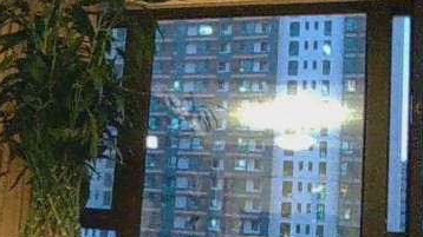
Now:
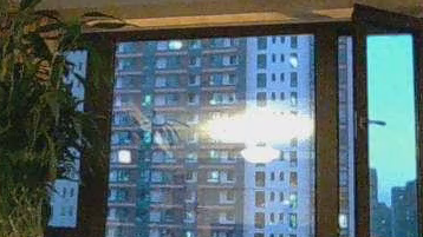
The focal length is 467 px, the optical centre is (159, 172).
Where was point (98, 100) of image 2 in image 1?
[140, 78]
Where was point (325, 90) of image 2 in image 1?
[376, 73]
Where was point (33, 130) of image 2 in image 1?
[74, 106]
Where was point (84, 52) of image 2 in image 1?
[124, 29]
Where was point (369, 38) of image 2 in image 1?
out of view
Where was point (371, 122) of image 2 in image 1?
out of view
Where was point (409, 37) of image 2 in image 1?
out of view
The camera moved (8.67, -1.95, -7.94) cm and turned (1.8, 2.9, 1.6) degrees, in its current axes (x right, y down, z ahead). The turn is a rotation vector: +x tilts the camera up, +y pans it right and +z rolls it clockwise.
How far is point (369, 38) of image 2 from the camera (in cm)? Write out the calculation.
Match in image 1: out of view, so can't triangulate
Depth ≈ 257.5 cm
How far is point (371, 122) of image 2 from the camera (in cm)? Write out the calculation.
Match in image 1: out of view, so can't triangulate
Depth ≈ 247.2 cm
